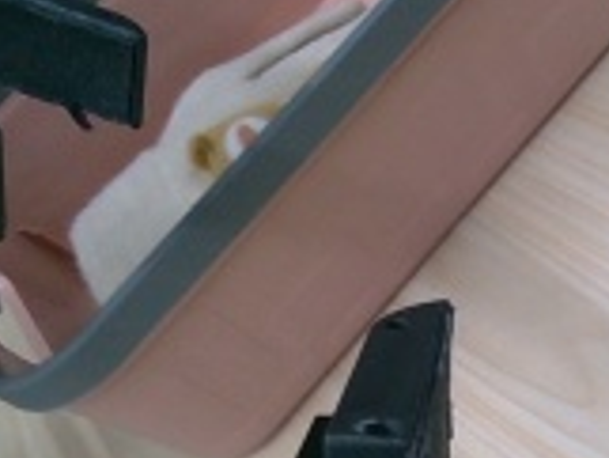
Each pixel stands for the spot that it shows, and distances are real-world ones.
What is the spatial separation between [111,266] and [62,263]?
0.065m

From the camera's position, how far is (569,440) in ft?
0.745

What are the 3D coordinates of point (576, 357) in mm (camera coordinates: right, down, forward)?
(83, 39, 241)

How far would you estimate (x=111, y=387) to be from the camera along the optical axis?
25.0cm

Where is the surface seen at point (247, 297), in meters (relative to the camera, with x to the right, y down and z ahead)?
(-0.016, 0.021, 0.261)

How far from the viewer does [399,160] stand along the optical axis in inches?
10.59

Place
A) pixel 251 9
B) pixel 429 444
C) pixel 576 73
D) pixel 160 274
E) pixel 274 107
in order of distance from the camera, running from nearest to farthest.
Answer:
pixel 429 444, pixel 160 274, pixel 576 73, pixel 274 107, pixel 251 9

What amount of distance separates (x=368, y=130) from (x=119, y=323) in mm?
91

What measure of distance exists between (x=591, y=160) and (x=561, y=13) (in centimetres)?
5.2

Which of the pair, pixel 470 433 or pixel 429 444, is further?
pixel 470 433

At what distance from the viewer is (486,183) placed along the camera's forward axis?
0.974 ft

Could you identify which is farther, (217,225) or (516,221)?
(516,221)

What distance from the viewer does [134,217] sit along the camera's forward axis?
346 millimetres

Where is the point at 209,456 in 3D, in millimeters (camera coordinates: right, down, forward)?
(-32, 79, 295)

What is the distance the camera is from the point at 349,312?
289mm

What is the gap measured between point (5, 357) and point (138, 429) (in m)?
0.047

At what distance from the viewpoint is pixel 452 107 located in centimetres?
27.1

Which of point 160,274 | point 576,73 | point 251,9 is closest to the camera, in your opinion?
point 160,274

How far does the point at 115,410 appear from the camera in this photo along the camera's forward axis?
25.9cm

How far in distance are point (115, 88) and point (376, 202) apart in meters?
0.097

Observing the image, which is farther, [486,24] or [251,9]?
[251,9]

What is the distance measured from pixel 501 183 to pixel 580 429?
0.105 metres

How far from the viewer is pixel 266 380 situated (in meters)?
0.282
